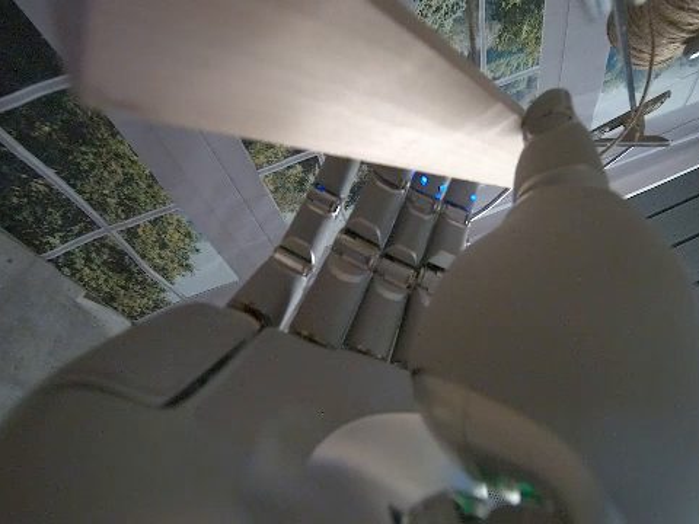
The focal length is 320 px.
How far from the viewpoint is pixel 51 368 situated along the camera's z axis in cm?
69.5

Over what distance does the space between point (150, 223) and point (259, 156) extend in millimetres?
236

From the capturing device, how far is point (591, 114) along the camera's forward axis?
65.9 cm

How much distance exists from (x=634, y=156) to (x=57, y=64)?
1144mm

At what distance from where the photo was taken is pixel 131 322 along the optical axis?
811mm

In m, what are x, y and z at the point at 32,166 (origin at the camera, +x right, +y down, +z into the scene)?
(-0.468, -0.131, 0.577)

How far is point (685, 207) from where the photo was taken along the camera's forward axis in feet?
4.588

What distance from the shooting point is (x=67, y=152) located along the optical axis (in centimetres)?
57.5

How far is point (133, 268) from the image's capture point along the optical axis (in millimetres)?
719

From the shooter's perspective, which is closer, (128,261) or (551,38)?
(551,38)

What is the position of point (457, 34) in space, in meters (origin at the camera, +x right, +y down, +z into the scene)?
(0.187, -0.357, 0.539)

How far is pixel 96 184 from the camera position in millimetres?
609

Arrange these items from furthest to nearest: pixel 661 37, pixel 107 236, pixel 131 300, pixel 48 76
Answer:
pixel 131 300
pixel 107 236
pixel 48 76
pixel 661 37

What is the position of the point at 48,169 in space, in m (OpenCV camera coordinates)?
(-0.453, -0.129, 0.584)

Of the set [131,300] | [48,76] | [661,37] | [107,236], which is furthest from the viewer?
[131,300]

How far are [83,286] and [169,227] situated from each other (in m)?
0.213

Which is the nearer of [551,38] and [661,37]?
[661,37]

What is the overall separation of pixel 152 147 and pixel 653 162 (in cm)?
114.6

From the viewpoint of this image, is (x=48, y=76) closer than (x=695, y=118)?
Yes

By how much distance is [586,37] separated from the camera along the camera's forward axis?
0.565 metres

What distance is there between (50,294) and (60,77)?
0.410 metres

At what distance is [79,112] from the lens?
0.545m

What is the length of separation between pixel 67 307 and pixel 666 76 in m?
1.352
